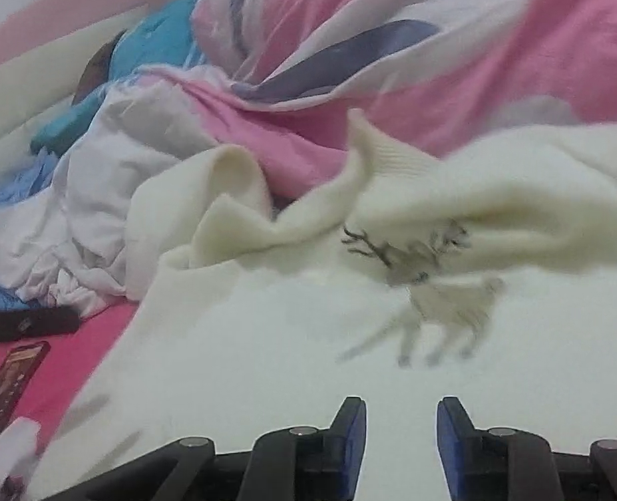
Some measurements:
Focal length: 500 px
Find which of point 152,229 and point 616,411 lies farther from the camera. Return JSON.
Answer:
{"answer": "point 152,229"}
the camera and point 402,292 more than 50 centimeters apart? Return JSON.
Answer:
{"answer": false}
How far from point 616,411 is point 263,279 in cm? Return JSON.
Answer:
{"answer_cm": 29.1}
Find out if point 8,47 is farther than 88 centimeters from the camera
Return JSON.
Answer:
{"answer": true}
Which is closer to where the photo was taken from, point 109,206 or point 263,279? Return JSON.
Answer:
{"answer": "point 263,279"}
